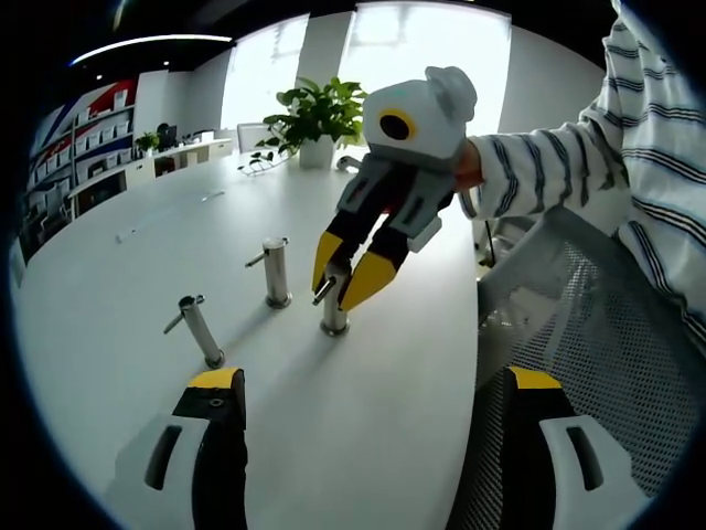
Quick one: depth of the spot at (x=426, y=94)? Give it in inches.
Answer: approx. 4.7in
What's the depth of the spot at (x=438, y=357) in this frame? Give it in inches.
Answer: approx. 7.6in
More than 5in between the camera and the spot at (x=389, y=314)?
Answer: yes
